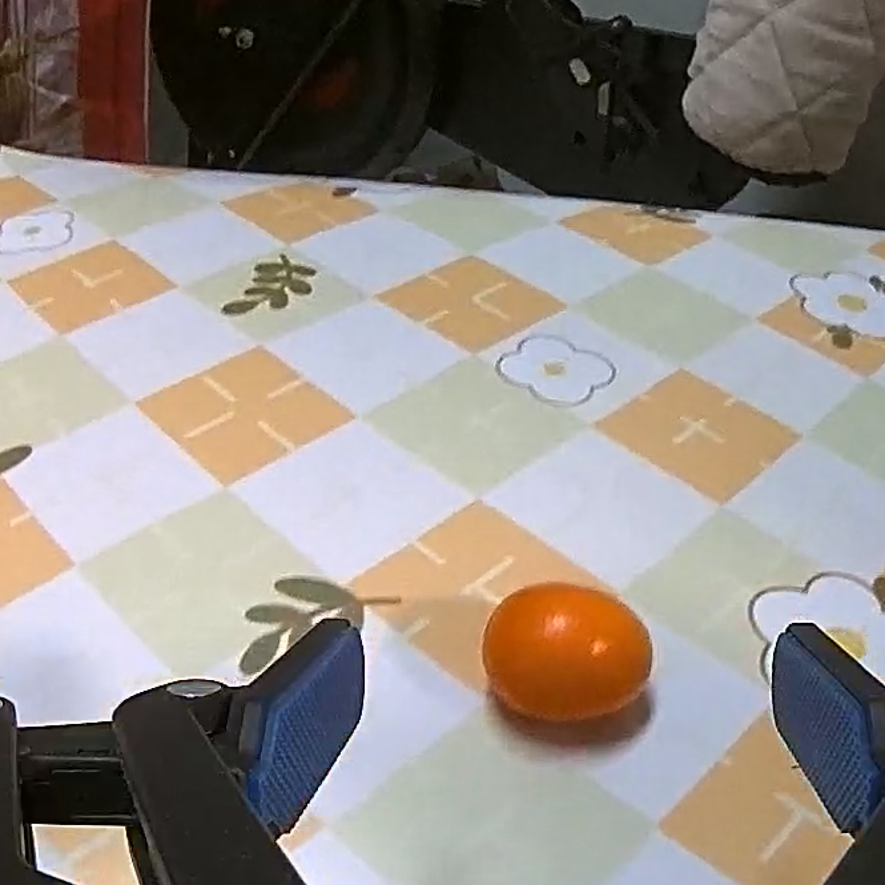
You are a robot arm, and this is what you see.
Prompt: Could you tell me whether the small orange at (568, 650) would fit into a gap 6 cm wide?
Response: Yes

